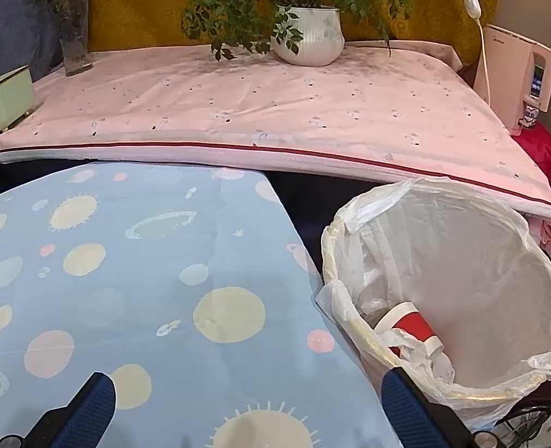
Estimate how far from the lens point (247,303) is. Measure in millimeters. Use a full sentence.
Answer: Point (247,303) sits 250 millimeters from the camera.
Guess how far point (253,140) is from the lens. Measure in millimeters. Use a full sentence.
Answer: Measured from the camera, point (253,140) is 389 millimeters away.
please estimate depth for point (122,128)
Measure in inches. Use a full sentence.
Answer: From the lens, point (122,128) is about 16.7 inches away.
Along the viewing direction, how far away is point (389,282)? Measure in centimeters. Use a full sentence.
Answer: Point (389,282) is at a depth of 41.3 centimeters.
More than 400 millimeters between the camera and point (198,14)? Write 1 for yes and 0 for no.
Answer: 1
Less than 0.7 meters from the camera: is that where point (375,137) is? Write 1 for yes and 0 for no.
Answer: 1
